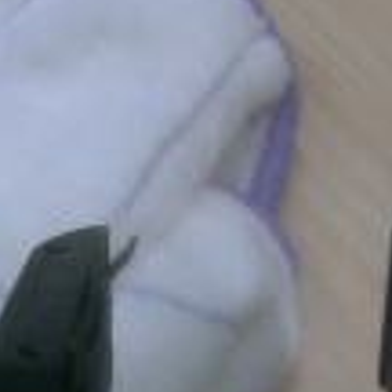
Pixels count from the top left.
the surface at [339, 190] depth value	0.18m
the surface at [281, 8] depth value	0.21m
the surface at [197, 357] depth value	0.11m
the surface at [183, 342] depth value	0.11m
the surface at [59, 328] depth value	0.08m
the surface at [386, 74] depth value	0.19m
